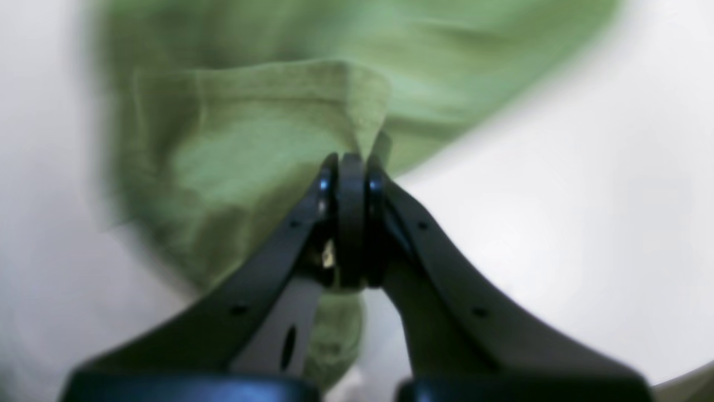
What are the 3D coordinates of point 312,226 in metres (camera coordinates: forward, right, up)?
(0.083, -0.012, -0.007)

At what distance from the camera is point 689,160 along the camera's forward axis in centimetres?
20.2

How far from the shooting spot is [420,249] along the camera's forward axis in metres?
0.073

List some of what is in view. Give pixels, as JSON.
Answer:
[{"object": "t-shirt", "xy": [268, 139]}]

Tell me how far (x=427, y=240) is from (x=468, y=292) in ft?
0.061

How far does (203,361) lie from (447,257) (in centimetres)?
5.2

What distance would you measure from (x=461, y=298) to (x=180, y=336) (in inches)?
1.98

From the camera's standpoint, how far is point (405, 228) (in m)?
0.082

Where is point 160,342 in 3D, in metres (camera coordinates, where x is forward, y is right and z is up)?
(0.049, -0.032, -0.023)

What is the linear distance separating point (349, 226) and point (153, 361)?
2.26 inches

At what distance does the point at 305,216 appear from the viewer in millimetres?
87

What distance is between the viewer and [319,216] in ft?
0.291

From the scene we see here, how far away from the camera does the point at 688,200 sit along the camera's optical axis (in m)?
0.204

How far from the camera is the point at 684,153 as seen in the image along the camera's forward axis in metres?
0.201

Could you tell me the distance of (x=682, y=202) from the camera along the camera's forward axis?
0.204 meters
